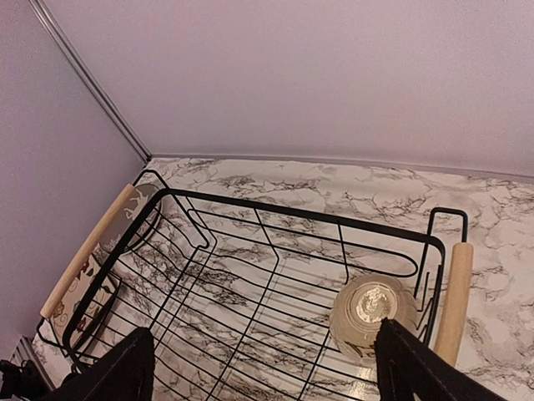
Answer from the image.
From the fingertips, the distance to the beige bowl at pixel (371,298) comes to 0.24 m.
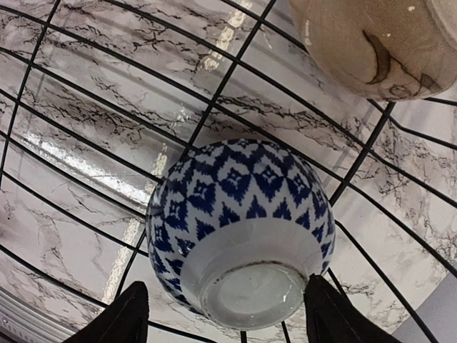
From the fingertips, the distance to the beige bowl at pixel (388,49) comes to 0.12 m.
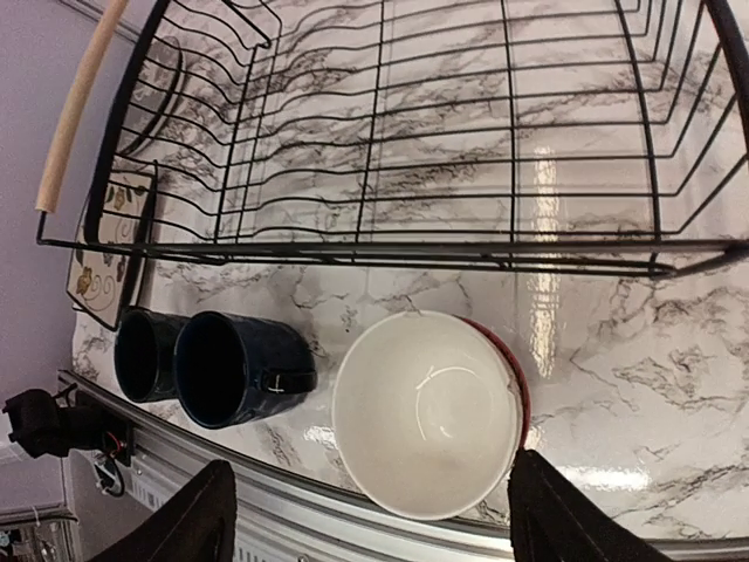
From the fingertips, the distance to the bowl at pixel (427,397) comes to 0.20 m.
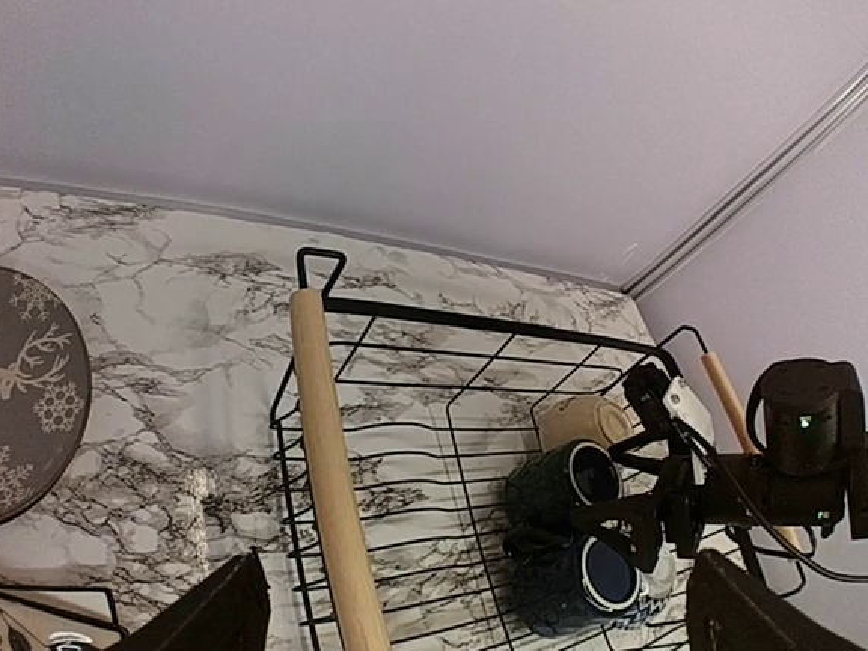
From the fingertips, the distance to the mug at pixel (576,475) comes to 0.36 m.
